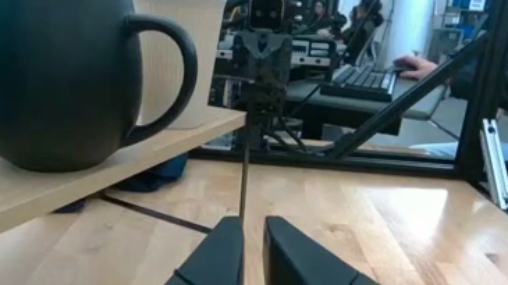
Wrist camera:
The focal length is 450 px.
Which direction and how far sideways to align the fingertips with the black mug located at (52, 27)? 3.5 in to the left
Up or down in the image to point at the handle located at (142, 22)? up
Gripper-frame vertical error to the black mug located at (52, 27)? 1.7 in up
